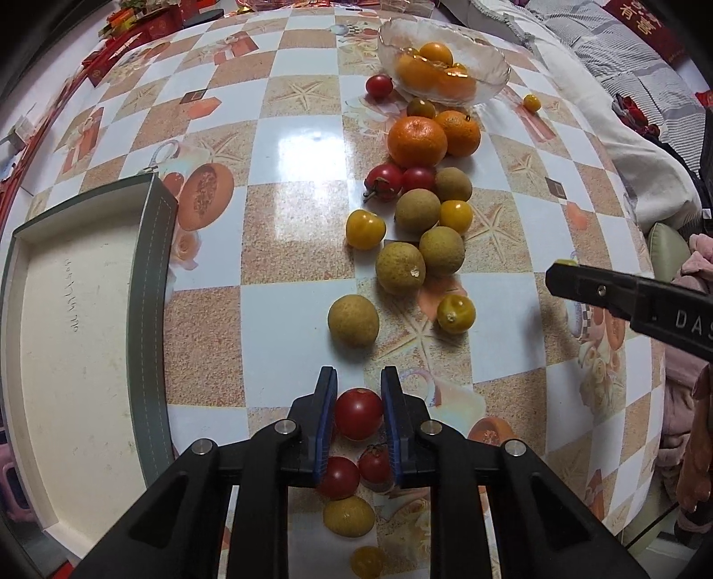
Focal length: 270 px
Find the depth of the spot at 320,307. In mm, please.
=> 145 mm
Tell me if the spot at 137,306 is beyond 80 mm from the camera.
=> yes
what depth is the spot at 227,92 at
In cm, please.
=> 16.9 cm
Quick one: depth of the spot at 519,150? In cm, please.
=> 19.2 cm
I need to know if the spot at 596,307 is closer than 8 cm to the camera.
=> no
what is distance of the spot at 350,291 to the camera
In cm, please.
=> 14.8 cm
